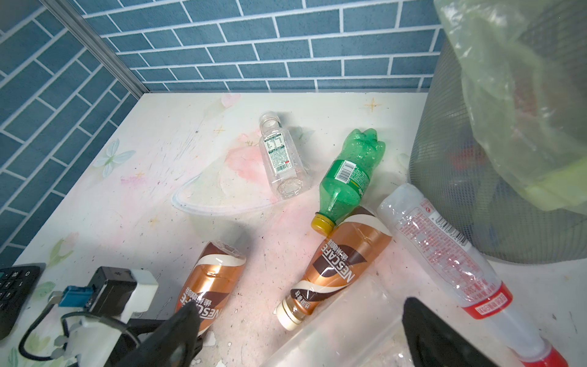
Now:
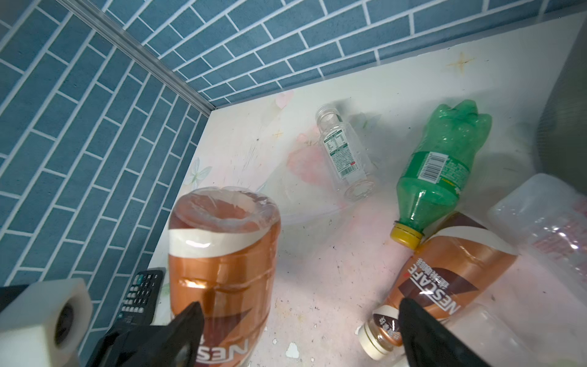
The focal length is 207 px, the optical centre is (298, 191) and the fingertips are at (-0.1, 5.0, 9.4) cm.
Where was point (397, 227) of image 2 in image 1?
[317, 217]
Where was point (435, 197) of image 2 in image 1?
[346, 194]
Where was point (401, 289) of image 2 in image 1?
[315, 265]
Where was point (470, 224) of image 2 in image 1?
[366, 213]
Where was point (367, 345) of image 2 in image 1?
[284, 318]
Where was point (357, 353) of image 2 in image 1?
[273, 330]
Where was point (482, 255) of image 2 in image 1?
[372, 236]
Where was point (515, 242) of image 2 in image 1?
[391, 228]
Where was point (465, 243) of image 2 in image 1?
[362, 227]
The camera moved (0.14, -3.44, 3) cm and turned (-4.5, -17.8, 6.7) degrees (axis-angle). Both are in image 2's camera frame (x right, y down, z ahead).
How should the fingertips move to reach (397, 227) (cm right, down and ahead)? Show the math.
Same point in image 1: (317, 217)
Lens distortion: small
With the camera's turn undone = (317, 217) rotated by (4.5, 17.8, -6.7) degrees = (388, 195)
Parallax in y = 195 − 227 = -32 px
Pixels from centre = 195 − 191 = 4 px
Depth = (focal length × move down − pixels from centre × move ahead) ÷ parallax = (207 × (-3.44) − 4 × 3) ÷ (-32) = (-712.08 − 12) ÷ (-32) = -724.08 ÷ (-32) = 22.6 cm
Right of the camera ≈ 10.8 cm
Down from the camera ≈ 3.7 cm
Offset = (right, down, depth) − fingertips = (10.8, 3.7, 22.6) − (-0.1, 5.0, 9.4) = (10.9, -1.3, 13.2) cm
If I closed now, would that point be between the fingertips? no
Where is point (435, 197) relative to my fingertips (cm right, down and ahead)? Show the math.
Same point in image 1: (346, 194)
Lens distortion: small
With the camera's turn undone = (346, 194) rotated by (4.5, 17.8, -6.7) degrees = (421, 166)
Parallax in y = 166 − 197 = -31 px
Pixels from centre = 166 − 191 = -25 px
Depth = (focal length × move down − pixels from centre × move ahead) ÷ parallax = (207 × (-3.44) − (-25) × 3) ÷ (-31) = (-712.08 − (-75)) ÷ (-31) = -637.08 ÷ (-31) = 20.6 cm
Right of the camera = (x − centre x) × depth ÷ focal length = (435 − 298) × 20.6 ÷ 207 = 13.6 cm
Down from the camera = (y − centre y) × depth ÷ focal length = (197 − 191) × 20.6 ÷ 207 = 0.6 cm
Offset = (right, down, depth) − fingertips = (13.6, 0.6, 20.6) − (-0.1, 5.0, 9.4) = (13.7, -4.4, 11.2) cm
If I closed now, would that point be between the fingertips? no
